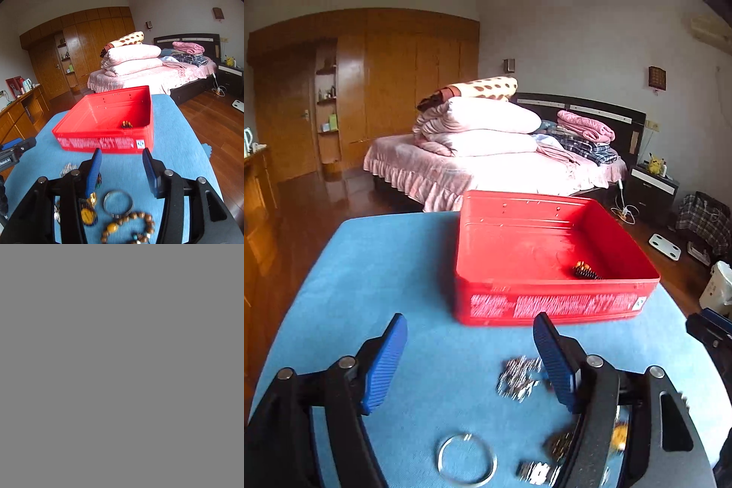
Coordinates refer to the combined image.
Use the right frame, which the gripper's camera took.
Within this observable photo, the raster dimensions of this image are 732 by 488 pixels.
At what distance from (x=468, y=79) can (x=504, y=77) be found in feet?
8.94

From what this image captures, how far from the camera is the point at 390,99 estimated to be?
2596 millimetres

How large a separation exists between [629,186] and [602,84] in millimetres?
1253

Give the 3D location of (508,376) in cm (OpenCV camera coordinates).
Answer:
(2.1, 12.2, 18.8)

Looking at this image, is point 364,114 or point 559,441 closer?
point 559,441

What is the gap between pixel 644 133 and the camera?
1.79m

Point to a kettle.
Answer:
(245, 139)

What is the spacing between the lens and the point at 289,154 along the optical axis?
2.32 meters

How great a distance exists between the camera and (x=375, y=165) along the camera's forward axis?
180.3 centimetres

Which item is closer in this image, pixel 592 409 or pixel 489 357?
pixel 592 409

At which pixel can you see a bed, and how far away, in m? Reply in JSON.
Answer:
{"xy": [508, 169], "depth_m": 1.030}

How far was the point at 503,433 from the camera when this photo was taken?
143 mm

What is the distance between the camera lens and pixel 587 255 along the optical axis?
0.37 metres

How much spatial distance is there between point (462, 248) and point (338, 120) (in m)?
3.27

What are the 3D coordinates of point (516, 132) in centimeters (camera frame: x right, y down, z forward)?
(18.2, -67.0, 127.6)

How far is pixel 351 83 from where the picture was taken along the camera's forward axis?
2117 mm

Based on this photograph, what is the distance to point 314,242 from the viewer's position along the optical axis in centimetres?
124.3

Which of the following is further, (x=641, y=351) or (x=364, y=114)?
(x=364, y=114)

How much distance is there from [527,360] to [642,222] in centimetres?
217.3
